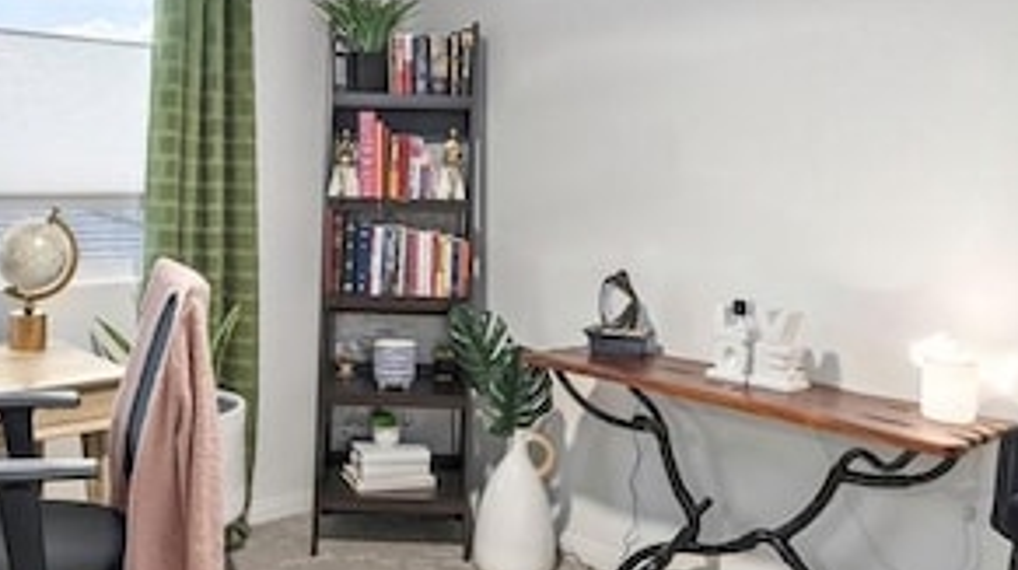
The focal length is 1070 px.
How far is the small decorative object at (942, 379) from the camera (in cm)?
250.8
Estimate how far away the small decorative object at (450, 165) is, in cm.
386.8
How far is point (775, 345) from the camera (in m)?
2.879
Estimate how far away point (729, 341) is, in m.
2.955
